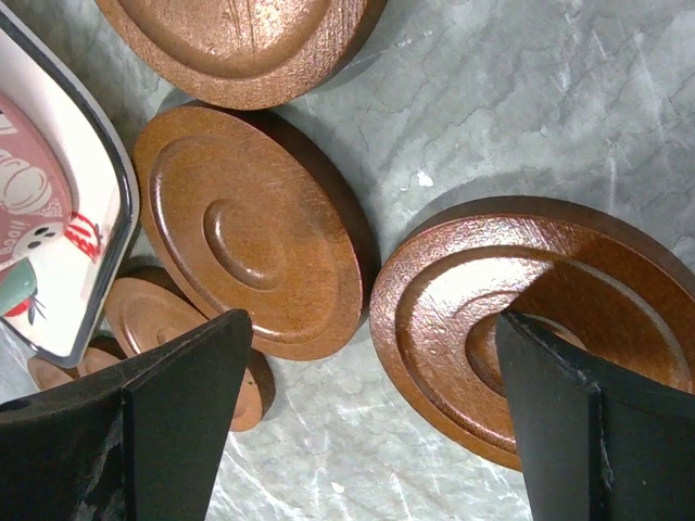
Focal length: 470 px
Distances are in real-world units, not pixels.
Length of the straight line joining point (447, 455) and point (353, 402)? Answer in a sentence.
It's about 5.0 cm.
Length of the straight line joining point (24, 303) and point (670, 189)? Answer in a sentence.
It's about 39.8 cm.
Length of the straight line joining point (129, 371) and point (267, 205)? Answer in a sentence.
It's about 8.3 cm.
